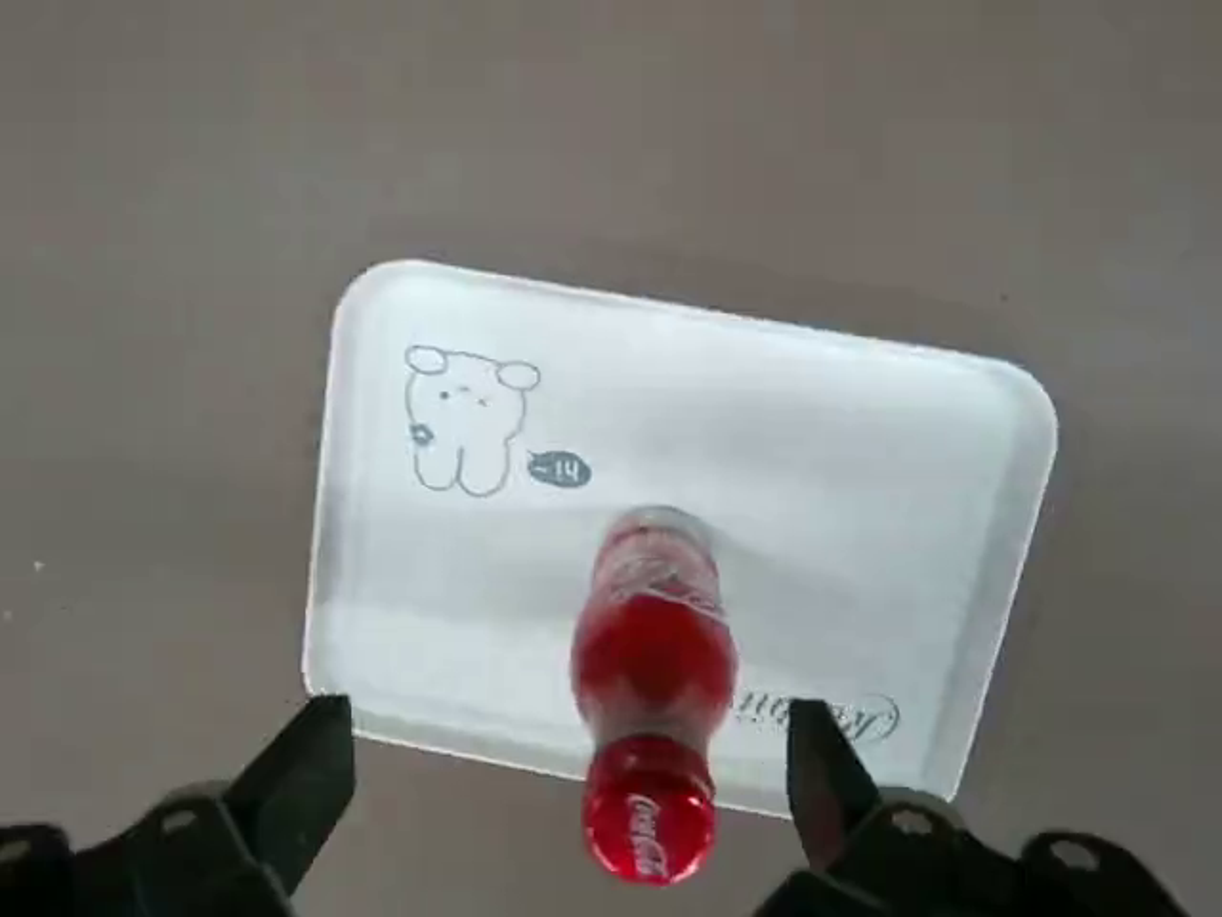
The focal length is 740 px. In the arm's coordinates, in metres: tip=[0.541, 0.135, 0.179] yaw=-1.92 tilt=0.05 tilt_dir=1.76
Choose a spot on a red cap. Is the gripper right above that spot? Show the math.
Red cap: at (650, 831)
Where the gripper would land: (602, 595)
Offset right in the image: about 0.016 m
Offset up in the image: about -0.024 m
Image right, in the arm's axes = (cos(yaw), sin(yaw)) = (cos(-1.92), sin(-1.92)) = (-0.342, -0.940)
Image up, in the arm's axes = (-sin(yaw), cos(yaw)) = (0.940, -0.342)
Move = offset right * image right + offset up * image up = 0.016 * (-0.342, -0.940) + (-0.024) * (0.940, -0.342) = (-0.028, -0.007) m
Target = tip + move = (0.541, 0.135) + (-0.028, -0.007) = (0.513, 0.128) m
Distance to move = sqrt((-0.028)^2 + (-0.007)^2) = 0.029 m
Lined up (within 0.02 m)? 0.029 >= 0.02, so no
